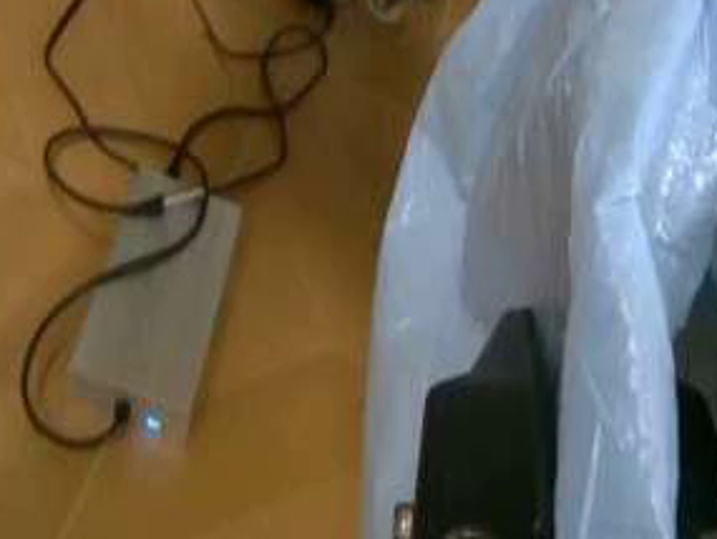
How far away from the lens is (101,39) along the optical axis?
1259mm

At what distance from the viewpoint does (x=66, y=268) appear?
1.06 meters

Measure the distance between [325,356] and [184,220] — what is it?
0.22m

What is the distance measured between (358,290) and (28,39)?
517 mm

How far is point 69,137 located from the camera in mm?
1158

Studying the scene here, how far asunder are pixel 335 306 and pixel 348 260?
67 mm

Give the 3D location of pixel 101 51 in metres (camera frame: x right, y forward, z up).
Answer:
(-0.353, 1.248, 0.226)

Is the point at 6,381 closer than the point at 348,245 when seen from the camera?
Yes

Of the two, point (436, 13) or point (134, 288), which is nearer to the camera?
point (134, 288)

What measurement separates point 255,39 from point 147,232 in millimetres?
378

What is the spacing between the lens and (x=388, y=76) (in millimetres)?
1400

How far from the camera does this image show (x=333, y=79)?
53.42 inches

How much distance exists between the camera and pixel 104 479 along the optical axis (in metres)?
0.94

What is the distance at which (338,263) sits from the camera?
1.18m

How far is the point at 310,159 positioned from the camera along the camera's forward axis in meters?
1.26

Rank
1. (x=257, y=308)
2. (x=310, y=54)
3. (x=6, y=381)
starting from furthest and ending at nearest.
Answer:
1. (x=310, y=54)
2. (x=257, y=308)
3. (x=6, y=381)

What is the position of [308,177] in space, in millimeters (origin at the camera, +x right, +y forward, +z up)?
(-67, 1241, 97)

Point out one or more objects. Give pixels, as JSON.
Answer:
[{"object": "bulging light-blue bag", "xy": [693, 132]}]
